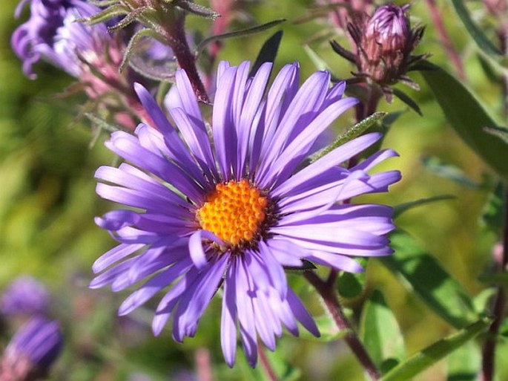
In this photo, does the unopened flower bud near <383, 45> lie less than 3 inches from the point the shot was taken from?
A) Yes
B) No
=> B
What distance is the surface at <68, 46> from the camera at?
A) 13.2 inches
B) 7.0 inches
=> B
how far is the surface at <68, 46> from the unopened flower bud near <383, 45> in real life
A) 1.5 inches
B) 3.4 inches
C) 2.2 inches
=> C
Give me the depth of the surface at <59, 38>.
A) 7.0 inches
B) 1.1 inches
C) 3.8 inches
D) 2.1 inches
=> A
Along the viewing direction, how far away is the surface at <338, 290>?
A) 17.3 inches
B) 28.5 inches
C) 10.5 inches
D) 6.3 inches
=> D
